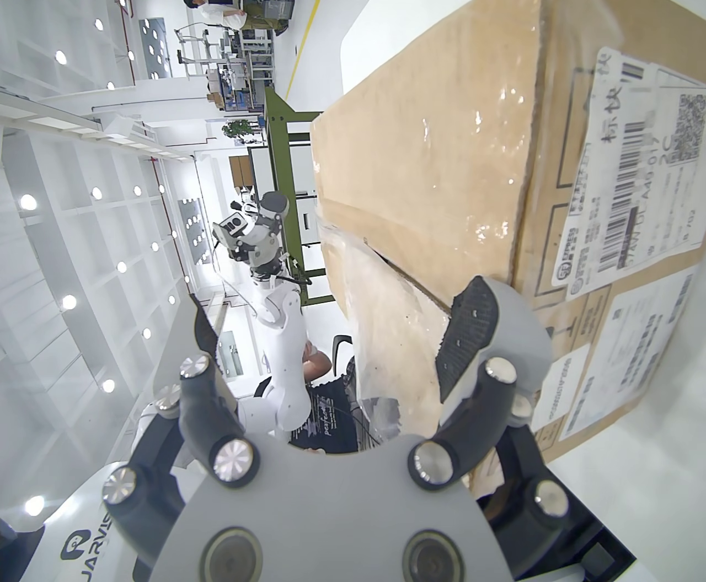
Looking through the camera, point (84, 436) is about 355 centimetres away.
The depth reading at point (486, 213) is 9 centimetres.
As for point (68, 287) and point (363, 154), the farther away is point (68, 287).
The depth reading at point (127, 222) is 542 centimetres.
